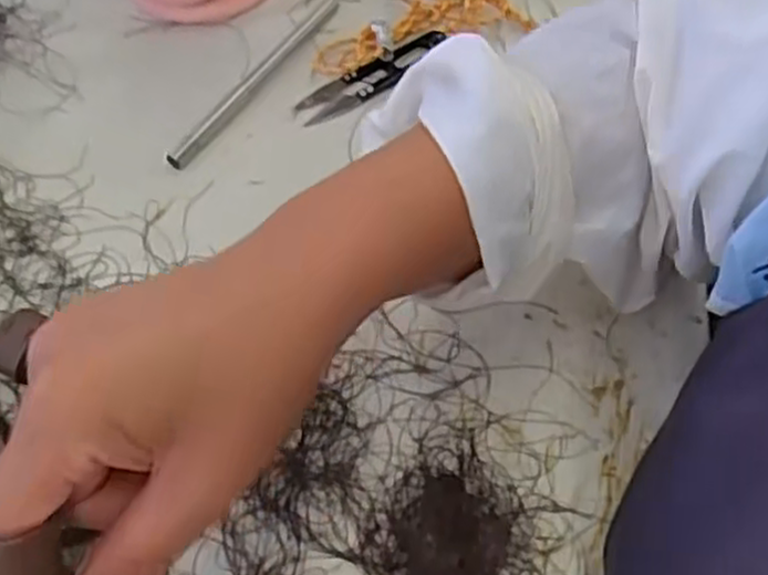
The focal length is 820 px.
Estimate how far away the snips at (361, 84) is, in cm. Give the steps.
Edge pixels: (303, 125), (447, 34)
Physical size ≈ 9.9 cm
Size in pixels = √((447 − 303)² + (125 − 34)²) = 170 px
Distance = focal length × physical size / size in pixels = 820 × 9.9 / 170 = 47.8 cm
